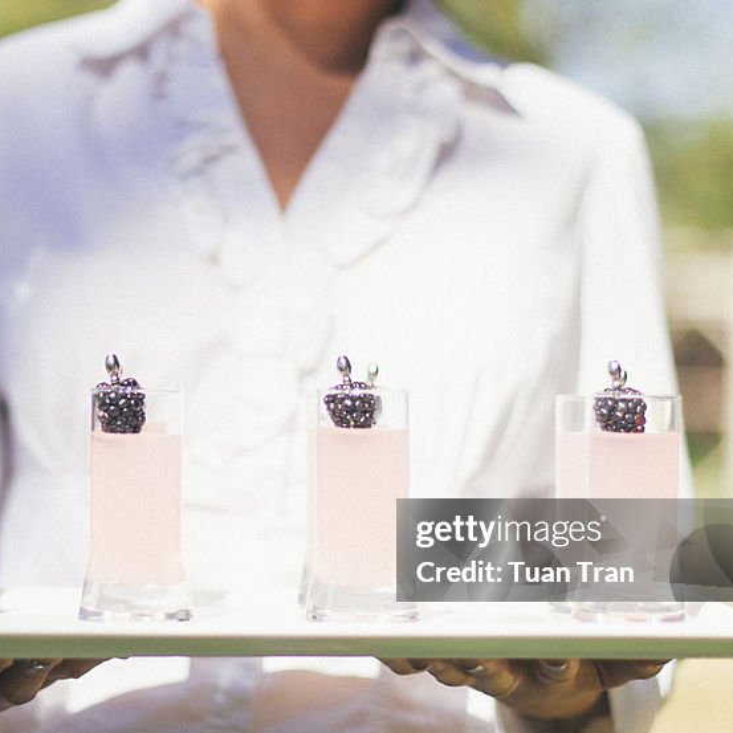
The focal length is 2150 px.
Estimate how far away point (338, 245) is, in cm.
96.0
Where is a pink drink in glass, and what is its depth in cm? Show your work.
Position in the image: (134, 504)
Endpoints: (112, 354), (137, 618)
Span in pixels = √((137 − 112)² + (618 − 354)²) = 265 px
Actual span ≈ 10.6 cm
Depth = focal length × actual span ÷ span in pixels = 2150 × 10.6 ÷ 265 = 86.0 cm
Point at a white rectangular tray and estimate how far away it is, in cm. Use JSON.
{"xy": [233, 627], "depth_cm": 81.6}
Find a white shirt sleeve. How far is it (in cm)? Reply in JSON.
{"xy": [626, 341], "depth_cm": 97.1}
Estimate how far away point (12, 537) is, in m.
0.968
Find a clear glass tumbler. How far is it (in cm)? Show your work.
Position in the image: (357, 503)
Endpoints: (354, 617), (362, 386)
Span in pixels = √((362 − 354)² + (617 − 386)²) = 231 px
Actual span ≈ 9.3 cm
Depth = focal length × actual span ÷ span in pixels = 2150 × 9.3 ÷ 231 = 86.6 cm
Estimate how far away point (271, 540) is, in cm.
95.5
